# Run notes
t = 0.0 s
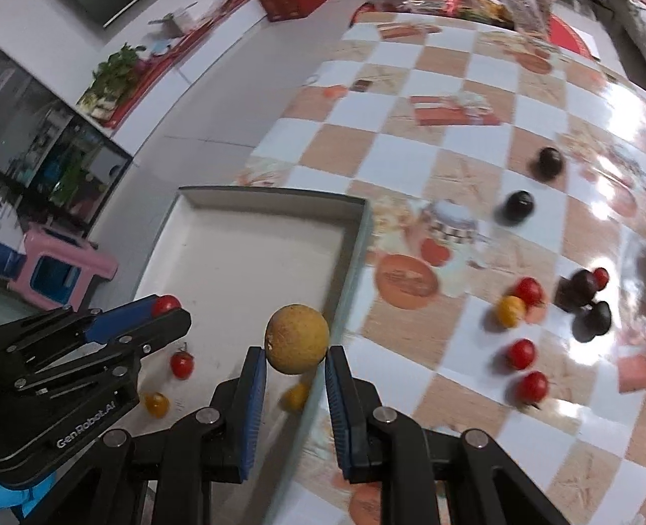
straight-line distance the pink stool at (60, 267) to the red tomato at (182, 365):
135 centimetres
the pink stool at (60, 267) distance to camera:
104 centimetres
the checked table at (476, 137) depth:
26 centimetres
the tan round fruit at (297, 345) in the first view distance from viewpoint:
11 centimetres
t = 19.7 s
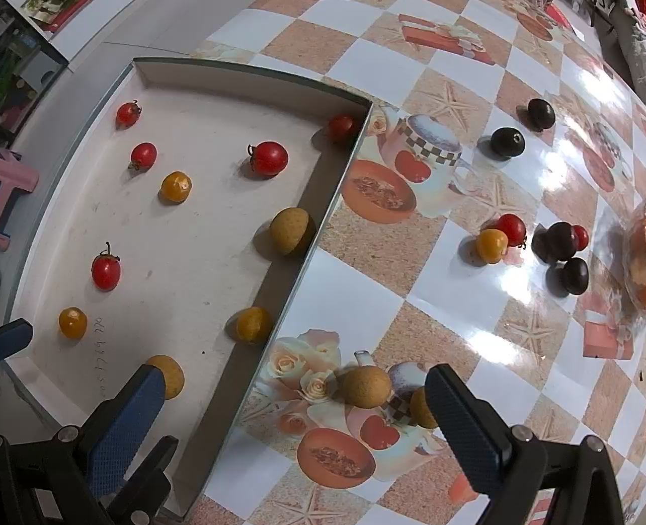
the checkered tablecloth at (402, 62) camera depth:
22 centimetres
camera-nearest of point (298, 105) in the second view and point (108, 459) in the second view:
point (108, 459) in the second view
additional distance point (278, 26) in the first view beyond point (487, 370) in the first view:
144 centimetres
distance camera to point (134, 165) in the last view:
19 centimetres
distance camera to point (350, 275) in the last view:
19 centimetres
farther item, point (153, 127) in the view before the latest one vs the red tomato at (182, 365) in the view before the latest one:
point (153, 127) in the view before the latest one
